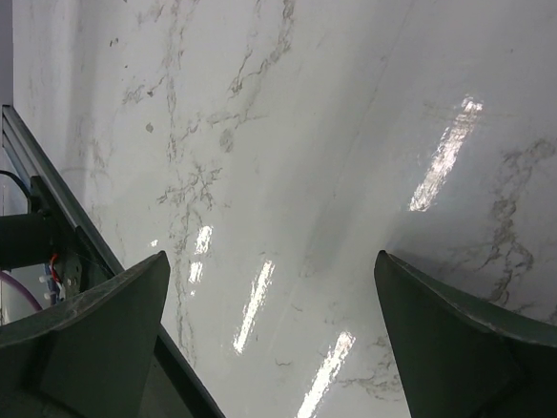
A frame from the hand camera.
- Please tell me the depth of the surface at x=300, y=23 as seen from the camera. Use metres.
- 0.170 metres
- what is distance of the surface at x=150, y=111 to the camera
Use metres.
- 0.274 metres
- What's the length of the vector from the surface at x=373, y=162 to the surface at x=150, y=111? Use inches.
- 7.4 inches
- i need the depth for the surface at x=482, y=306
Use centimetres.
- 9.0 centimetres
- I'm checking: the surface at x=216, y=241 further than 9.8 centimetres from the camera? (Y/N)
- Y
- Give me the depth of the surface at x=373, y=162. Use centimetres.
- 15.2 centimetres
